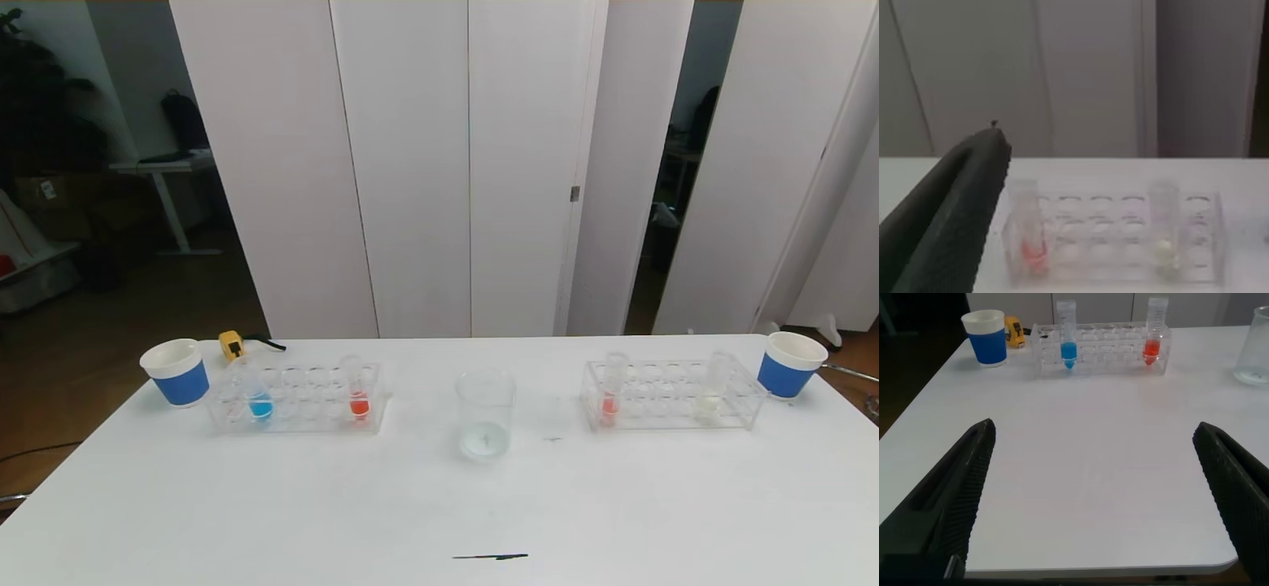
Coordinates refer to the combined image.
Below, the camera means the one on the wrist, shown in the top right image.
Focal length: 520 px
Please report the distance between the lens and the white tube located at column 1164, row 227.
That's 0.55 m.

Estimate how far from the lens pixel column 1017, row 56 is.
Close to 1.51 m.

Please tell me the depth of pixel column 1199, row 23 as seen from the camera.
Somewhere near 1.27 m.

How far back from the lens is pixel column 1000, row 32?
About 1.48 m from the camera.

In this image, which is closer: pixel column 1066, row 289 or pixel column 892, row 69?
It looks like pixel column 1066, row 289 is nearer.

